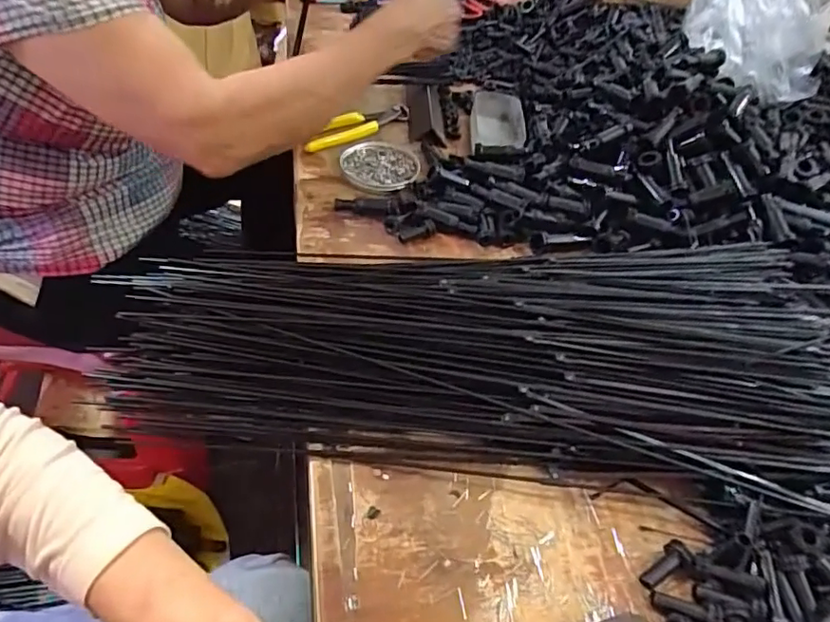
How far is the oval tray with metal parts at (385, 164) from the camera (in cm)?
68.2
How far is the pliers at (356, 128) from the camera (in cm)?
73.9
